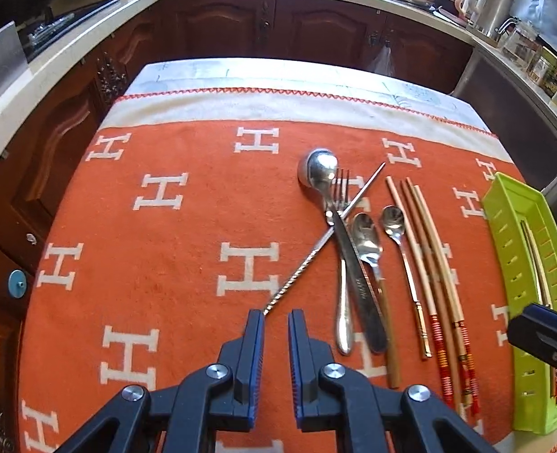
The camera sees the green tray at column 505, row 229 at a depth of 23 centimeters.
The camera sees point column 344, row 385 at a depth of 7 centimeters.
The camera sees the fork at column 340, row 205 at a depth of 24 centimeters.
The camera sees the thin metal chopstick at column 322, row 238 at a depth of 22 centimeters.
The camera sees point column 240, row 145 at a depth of 27 centimeters.
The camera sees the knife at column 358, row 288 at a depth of 20 centimeters.
